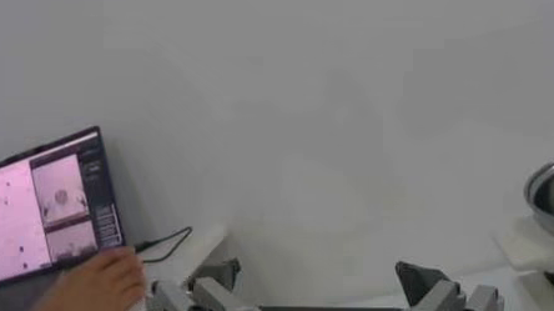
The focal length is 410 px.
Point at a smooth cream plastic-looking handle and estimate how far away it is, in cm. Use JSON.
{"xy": [537, 252], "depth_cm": 33.7}
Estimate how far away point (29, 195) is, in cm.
81.0
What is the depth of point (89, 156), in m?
0.772
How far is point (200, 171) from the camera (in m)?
0.768
